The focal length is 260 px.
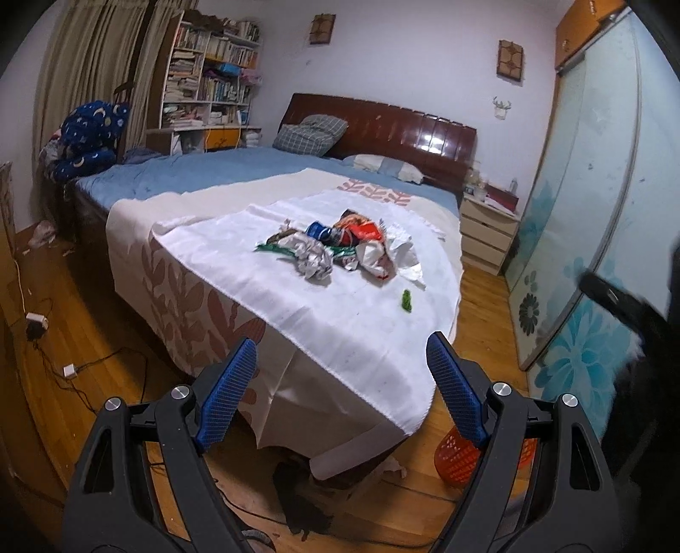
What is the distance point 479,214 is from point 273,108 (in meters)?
2.36

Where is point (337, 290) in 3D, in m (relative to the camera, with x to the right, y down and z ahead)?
(-0.005, 0.024, 0.370)

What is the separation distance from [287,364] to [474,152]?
7.505 feet

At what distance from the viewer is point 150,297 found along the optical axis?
44.5 cm

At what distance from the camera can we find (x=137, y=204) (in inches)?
20.74

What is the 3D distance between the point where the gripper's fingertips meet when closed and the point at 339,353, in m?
0.17

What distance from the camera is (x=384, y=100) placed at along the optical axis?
1.99 meters

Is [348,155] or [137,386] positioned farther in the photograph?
[348,155]

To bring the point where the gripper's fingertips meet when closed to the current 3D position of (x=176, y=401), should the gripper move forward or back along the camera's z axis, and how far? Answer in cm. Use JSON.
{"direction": "back", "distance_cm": 6.5}

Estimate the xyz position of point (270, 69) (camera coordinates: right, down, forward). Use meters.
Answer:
(-0.807, -2.318, 2.228)

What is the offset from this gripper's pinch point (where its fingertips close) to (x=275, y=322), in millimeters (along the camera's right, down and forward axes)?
(-79, 24, 174)

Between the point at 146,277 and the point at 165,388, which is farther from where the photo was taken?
the point at 165,388

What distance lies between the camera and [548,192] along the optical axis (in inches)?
53.78

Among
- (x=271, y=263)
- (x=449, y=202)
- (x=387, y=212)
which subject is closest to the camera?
(x=271, y=263)

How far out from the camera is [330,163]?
5.885 ft

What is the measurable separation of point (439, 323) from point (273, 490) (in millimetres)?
573

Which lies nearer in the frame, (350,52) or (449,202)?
(449,202)

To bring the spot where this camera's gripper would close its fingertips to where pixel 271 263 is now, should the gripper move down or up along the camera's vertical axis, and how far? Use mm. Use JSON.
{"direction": "up", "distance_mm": 51}

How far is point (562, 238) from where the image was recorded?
3.348 feet

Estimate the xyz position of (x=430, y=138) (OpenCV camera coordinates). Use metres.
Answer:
(0.739, -1.120, 1.885)

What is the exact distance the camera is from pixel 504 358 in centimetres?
106.5

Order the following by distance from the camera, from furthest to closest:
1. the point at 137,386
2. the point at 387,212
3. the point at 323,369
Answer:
the point at 387,212 > the point at 137,386 > the point at 323,369

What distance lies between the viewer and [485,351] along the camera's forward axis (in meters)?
1.09

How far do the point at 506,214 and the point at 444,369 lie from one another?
202.5 centimetres

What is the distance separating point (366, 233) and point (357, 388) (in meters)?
0.26

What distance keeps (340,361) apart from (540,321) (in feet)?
3.99

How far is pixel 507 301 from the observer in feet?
5.11
